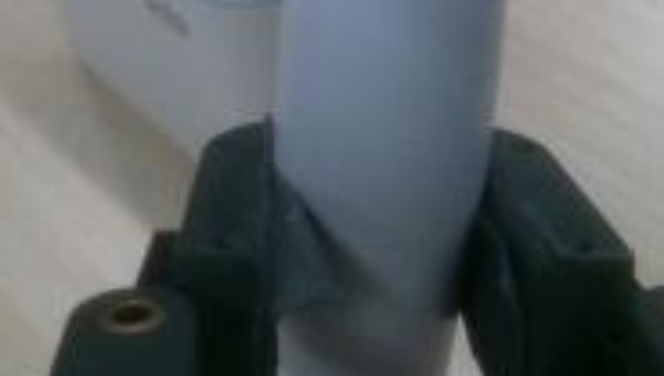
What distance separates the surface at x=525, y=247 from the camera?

8.2 centimetres

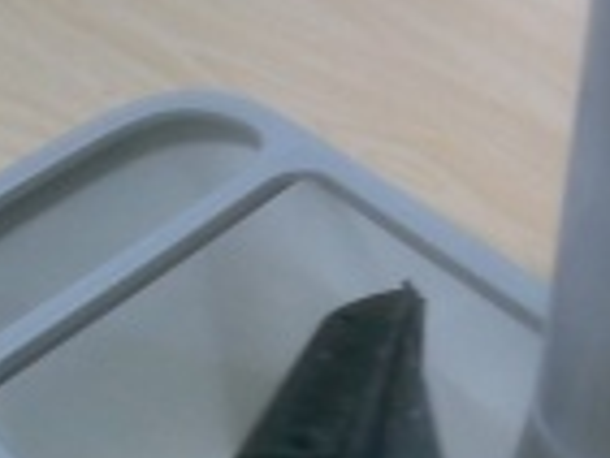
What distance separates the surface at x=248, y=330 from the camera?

21.6 centimetres

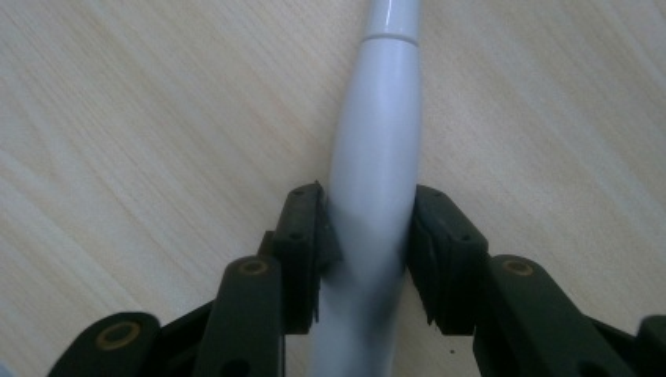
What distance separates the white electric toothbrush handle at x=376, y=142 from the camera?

8.1 centimetres

